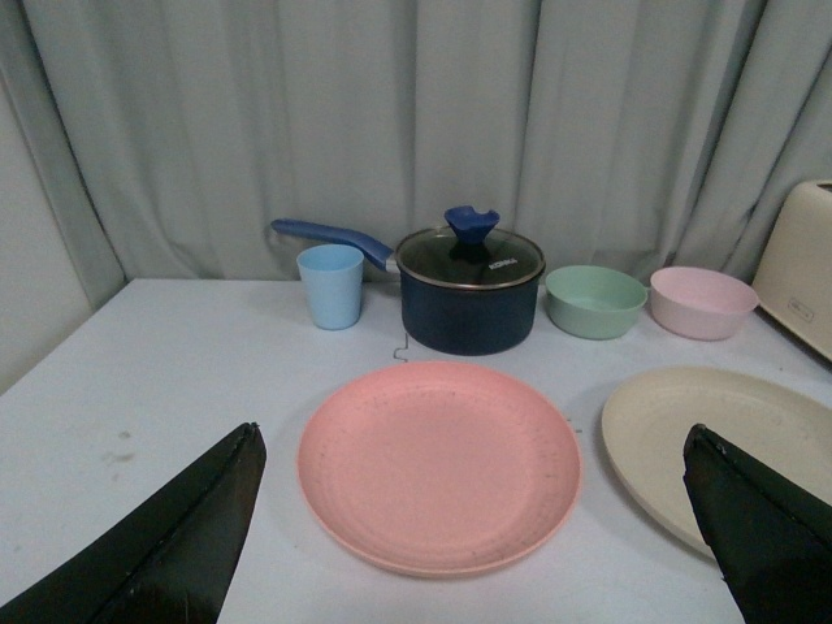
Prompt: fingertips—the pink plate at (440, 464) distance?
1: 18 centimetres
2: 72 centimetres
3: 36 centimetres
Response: 3

